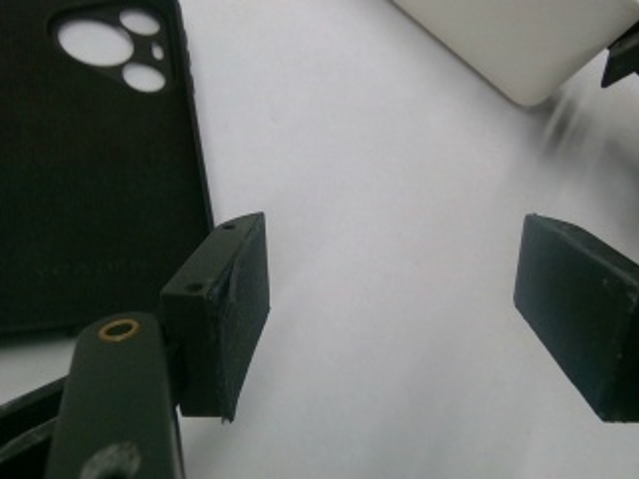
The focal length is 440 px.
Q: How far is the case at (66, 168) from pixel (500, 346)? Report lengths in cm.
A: 19.8 cm
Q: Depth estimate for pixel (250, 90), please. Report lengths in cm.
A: 22.0 cm
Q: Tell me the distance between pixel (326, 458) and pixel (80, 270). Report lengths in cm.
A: 10.5 cm
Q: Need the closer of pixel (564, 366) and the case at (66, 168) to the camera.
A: Pixel (564, 366)
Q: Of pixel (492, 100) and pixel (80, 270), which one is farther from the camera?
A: Pixel (492, 100)
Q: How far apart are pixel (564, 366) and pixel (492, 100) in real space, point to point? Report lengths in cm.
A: 26.2 cm
